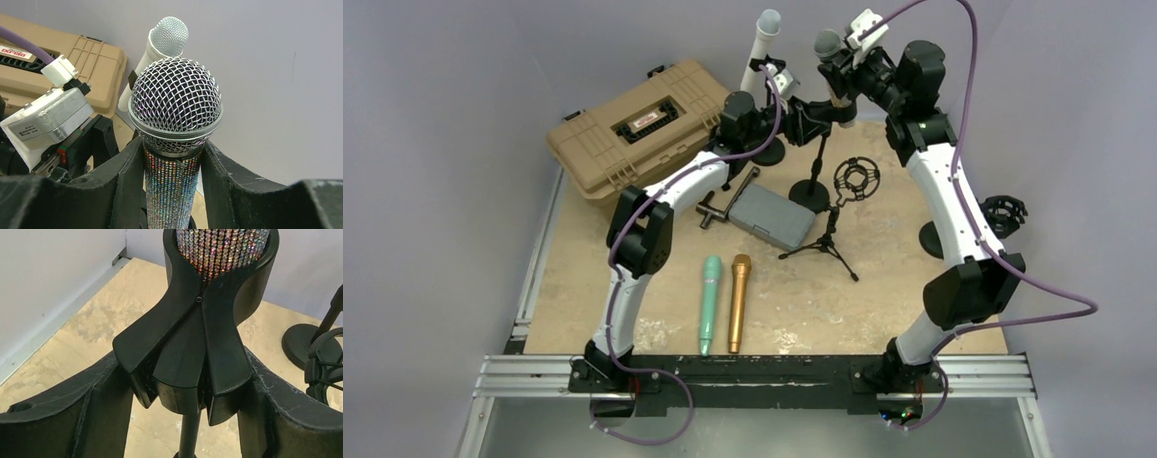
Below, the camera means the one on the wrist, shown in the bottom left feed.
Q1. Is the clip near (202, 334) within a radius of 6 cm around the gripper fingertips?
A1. Yes

